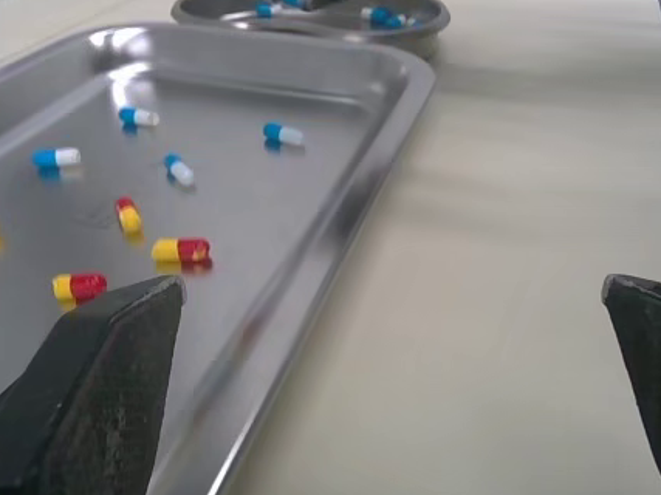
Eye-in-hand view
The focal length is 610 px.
the surface at (228,410) distance from viewpoint (centimetres)	14
the surface at (496,95) compared to the surface at (119,249), nearer	surface at (119,249)
the surface at (324,214) depth value (centimetres)	23
camera depth of the surface at (527,325) (centimetres)	19
the surface at (363,314) range from camera (centimetres)	19
depth of the surface at (393,263) (centimetres)	21
